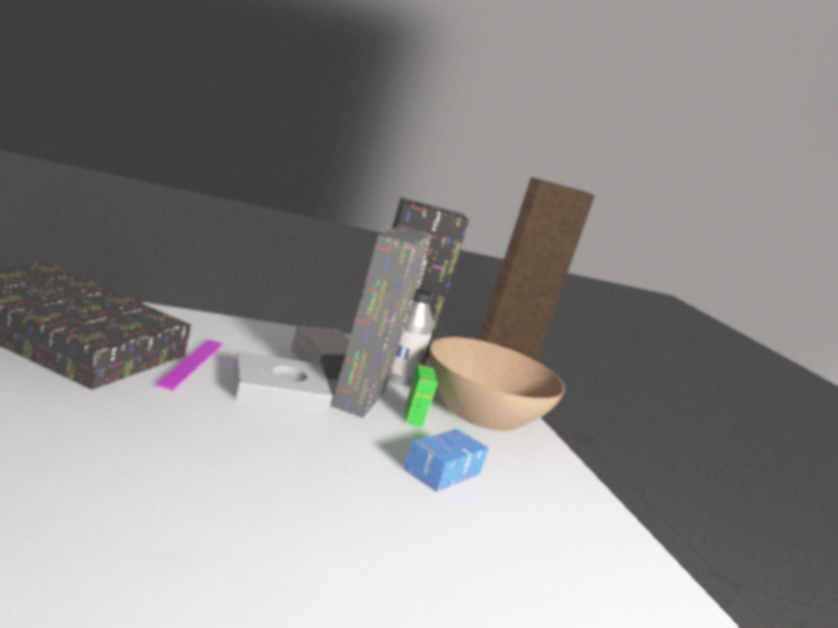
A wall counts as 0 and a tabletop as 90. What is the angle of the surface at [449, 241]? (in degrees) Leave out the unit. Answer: 0
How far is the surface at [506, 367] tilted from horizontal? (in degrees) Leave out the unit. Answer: 65
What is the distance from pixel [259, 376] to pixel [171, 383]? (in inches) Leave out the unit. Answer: 4
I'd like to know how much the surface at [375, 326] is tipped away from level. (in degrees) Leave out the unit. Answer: 90
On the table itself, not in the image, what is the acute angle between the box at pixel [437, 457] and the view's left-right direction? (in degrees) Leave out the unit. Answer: 51
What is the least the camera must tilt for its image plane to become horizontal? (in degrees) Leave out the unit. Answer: 74
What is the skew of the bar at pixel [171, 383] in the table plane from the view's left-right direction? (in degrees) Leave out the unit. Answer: 85
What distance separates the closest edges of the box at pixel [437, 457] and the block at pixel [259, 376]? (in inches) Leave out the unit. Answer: 5
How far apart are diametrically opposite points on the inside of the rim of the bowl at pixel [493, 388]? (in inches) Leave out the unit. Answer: 8
